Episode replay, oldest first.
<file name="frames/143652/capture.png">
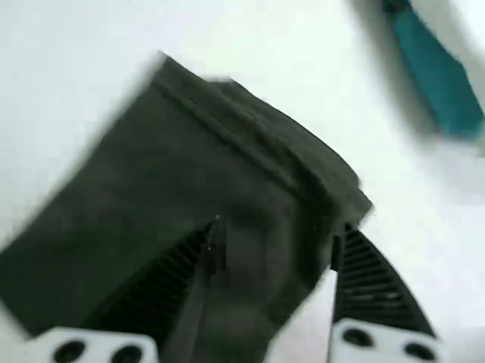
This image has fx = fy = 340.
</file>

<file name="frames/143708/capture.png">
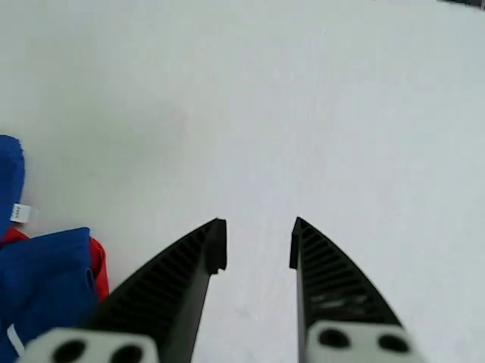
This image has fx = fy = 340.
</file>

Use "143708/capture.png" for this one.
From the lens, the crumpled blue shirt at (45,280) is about 0.233 meters away.
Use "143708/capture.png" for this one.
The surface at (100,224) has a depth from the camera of 0.262 meters.
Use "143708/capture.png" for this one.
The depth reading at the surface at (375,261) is 0.255 meters.
